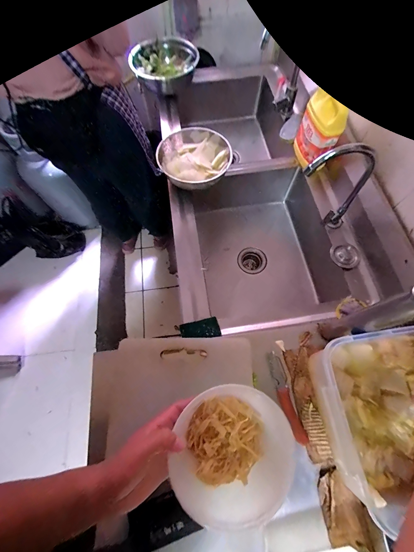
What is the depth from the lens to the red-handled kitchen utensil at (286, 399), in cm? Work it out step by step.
Edge pixels: (270, 352), (302, 445)
Physical span parallel to the image plane: about 19.7 cm
Apparent span = sqrt((302 - 270)^2 + (445 - 352)^2) = 98 px
Focal length: about 240 px
Depth = focal length * physical span / apparent span = 240 * 19.7 / 98 = 48.2 cm
